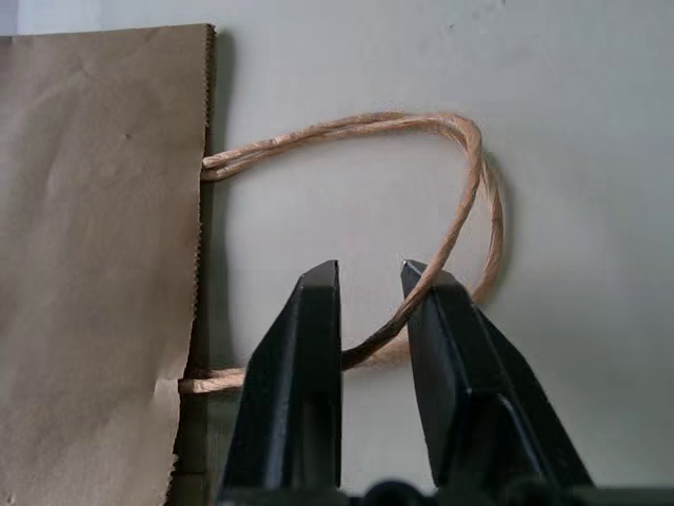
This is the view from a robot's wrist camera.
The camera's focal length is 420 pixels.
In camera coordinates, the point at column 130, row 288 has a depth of 13.3 centimetres.
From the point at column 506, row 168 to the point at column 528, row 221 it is 1.8 centimetres.
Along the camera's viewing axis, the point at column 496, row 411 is 6.3 centimetres out.
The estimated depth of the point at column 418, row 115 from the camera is 13.0 centimetres.
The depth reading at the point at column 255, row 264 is 13.2 centimetres.
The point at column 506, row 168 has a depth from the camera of 12.3 centimetres.
